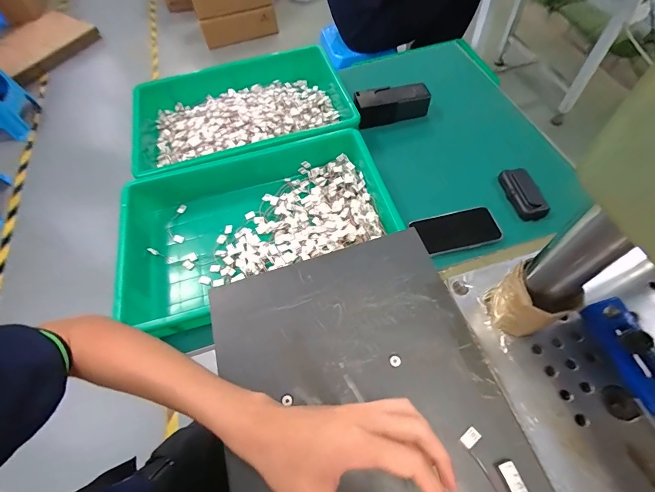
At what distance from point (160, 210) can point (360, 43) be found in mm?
1137

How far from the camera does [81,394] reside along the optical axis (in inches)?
25.98

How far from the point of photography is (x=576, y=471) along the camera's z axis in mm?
329

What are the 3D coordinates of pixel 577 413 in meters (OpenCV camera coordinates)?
(0.260, 0.173, 0.352)

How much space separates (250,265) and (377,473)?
1.171 feet

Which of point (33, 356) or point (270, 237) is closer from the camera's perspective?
point (33, 356)

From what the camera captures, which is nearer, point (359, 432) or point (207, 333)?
point (359, 432)

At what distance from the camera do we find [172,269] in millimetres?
594

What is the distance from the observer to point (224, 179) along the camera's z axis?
636 millimetres

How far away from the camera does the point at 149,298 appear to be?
550 mm

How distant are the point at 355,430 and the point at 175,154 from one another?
0.65 metres

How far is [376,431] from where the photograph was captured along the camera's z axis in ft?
0.84

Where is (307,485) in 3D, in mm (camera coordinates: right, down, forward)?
(-14, 170, 241)

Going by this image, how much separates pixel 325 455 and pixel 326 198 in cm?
45.8

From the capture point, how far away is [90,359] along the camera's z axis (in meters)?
0.34

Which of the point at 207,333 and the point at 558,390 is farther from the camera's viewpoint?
the point at 207,333

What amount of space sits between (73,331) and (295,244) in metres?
0.33

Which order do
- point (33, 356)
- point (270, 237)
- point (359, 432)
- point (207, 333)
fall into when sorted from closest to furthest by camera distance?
point (359, 432), point (33, 356), point (207, 333), point (270, 237)

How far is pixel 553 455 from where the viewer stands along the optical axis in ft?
1.10

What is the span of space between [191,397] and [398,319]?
0.24 m

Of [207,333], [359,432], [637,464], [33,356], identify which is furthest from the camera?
[207,333]

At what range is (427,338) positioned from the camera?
15.81 inches

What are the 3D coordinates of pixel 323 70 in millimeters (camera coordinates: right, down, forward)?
(-10, -423, 817)
